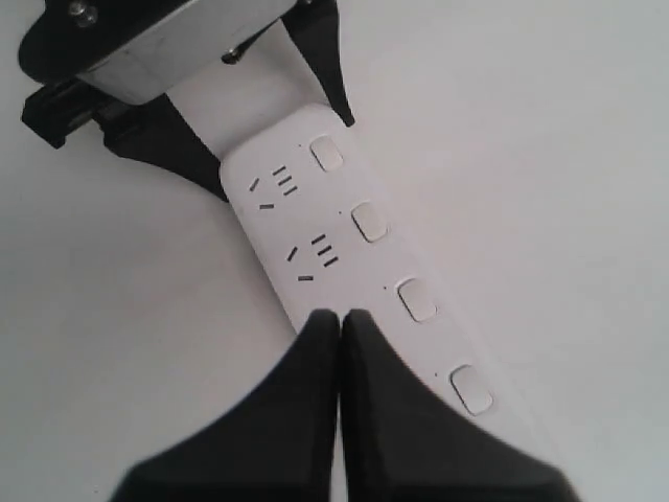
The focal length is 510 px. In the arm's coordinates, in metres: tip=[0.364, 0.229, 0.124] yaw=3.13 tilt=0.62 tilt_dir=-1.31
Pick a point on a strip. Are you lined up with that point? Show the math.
Strip: pixel (314, 209)
Where the gripper would land if lowered vertically: (382, 363)
Gap right in the image ≈ -0.030 m
Gap up in the image ≈ 0.071 m
Image right, in the arm's axes = (cos(yaw), sin(yaw)) = (cos(3.13), sin(3.13)) = (-1.000, 0.012)
Image up, in the arm's axes = (-sin(yaw), cos(yaw)) = (-0.012, -1.000)
Move = gap right × image right + gap up × image up = -0.030 × (-1.000, 0.012) + 0.071 × (-0.012, -1.000) = (0.029, -0.071) m
Goal = tip + move = (0.364, 0.229) + (0.029, -0.071) = (0.393, 0.158) m
Distance to move = √(0.029² + (-0.071)²) = 0.077 m
Lined up (within 0.02 m)? 0.077 ≥ 0.02, so no
